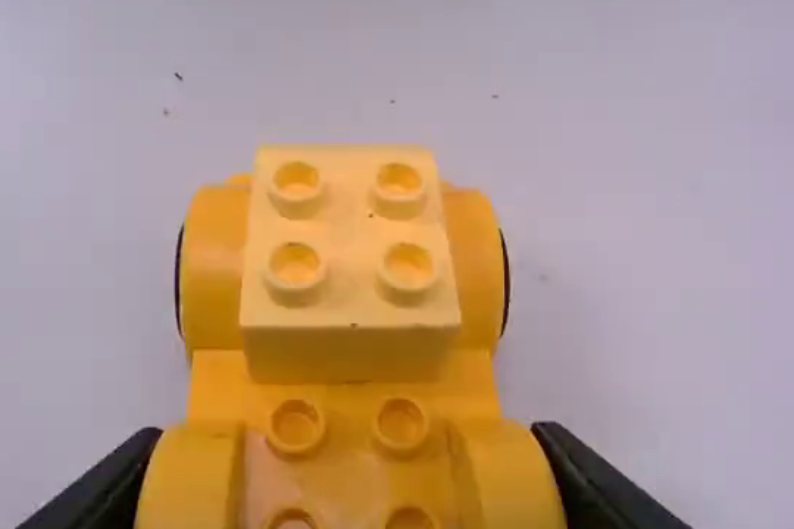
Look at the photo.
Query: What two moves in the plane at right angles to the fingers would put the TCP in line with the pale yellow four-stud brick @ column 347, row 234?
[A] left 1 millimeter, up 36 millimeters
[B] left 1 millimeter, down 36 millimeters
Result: [A]
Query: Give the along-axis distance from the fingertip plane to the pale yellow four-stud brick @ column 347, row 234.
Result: 10 millimeters
